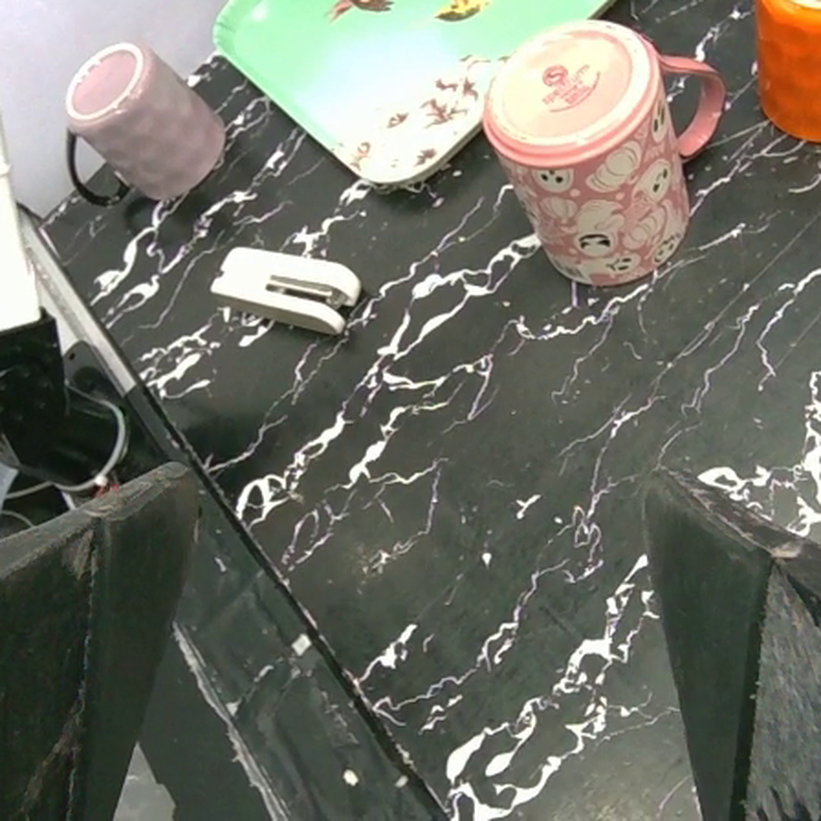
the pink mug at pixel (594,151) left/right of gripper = Right.
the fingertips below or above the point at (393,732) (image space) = Above.
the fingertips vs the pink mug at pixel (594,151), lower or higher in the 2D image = Lower.
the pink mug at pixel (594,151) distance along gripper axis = 22.9 centimetres.
